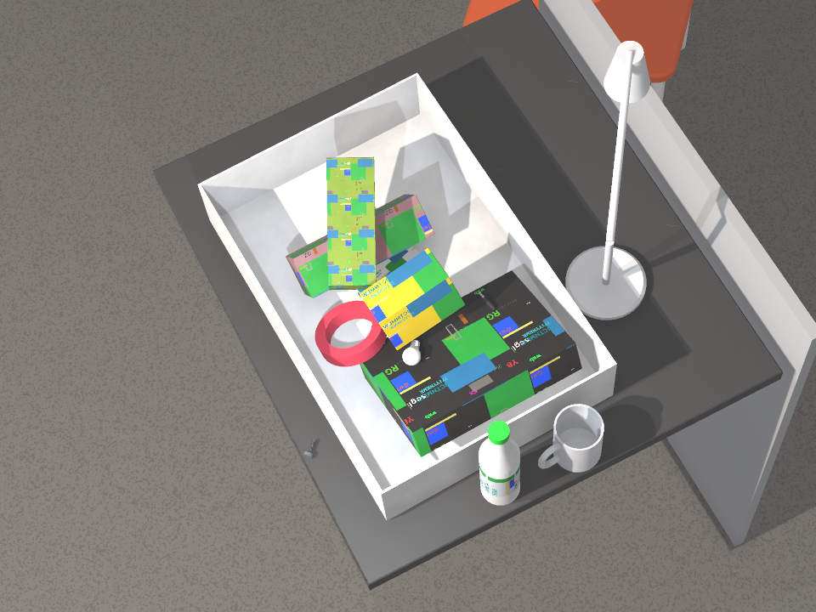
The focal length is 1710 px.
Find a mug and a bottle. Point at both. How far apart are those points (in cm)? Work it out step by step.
Mug: at (575, 439), depth ≈ 260.8 cm
Bottle: at (499, 466), depth ≈ 243.7 cm
Gap across the image ≈ 12.8 cm
Depth gap = 260.8 - 243.7 = 17.1 cm
Straight-line distance = sqrt(gap across the image^2 + depth gap^2) = sqrt(12.8^2 + 17.1^2) = 21.4 cm
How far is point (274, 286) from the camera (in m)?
2.752
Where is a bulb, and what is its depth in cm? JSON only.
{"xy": [412, 354], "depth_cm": 256.9}
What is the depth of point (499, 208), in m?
2.701
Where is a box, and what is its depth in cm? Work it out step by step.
Location: (412, 298)
Edge pixels: (378, 321), (448, 275)
Size in the image = sqrt((448 - 378)^2 + (321 - 275)^2) = 84 px
True size ≈ 12.3 cm
Depth = focal length * true size / size in the image = 1710 * 12.3 / 84 = 250.4 cm
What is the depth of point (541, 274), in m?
2.666
